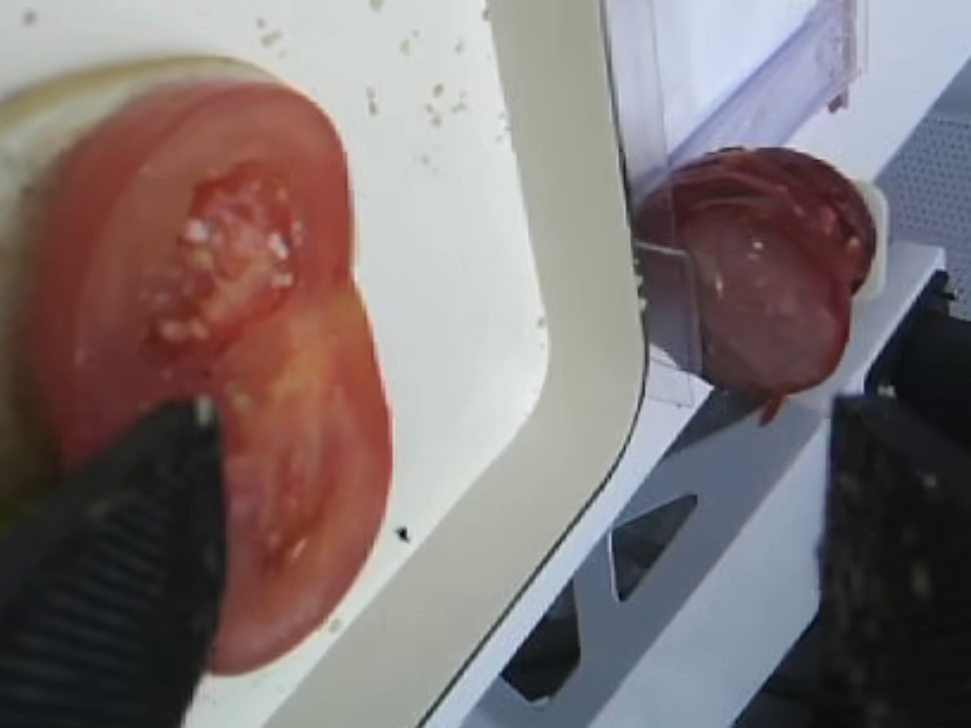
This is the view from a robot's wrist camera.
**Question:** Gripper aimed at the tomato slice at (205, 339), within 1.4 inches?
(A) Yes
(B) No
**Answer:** (B)

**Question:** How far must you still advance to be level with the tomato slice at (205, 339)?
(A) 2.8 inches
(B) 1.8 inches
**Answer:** (B)

